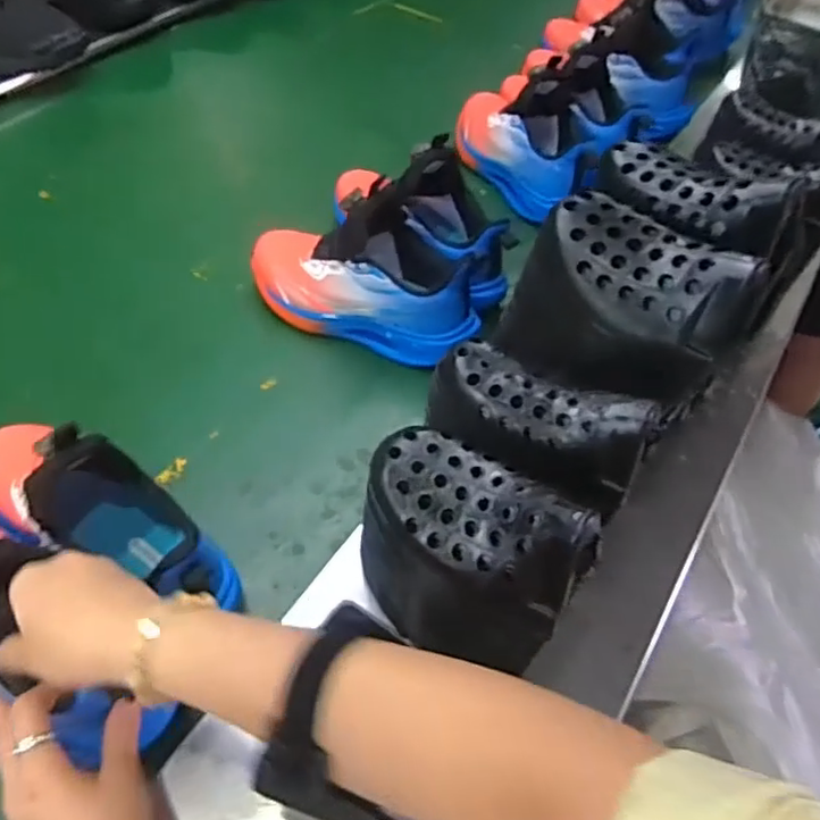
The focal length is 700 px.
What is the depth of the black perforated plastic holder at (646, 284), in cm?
50.4
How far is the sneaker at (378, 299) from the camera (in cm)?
71.8
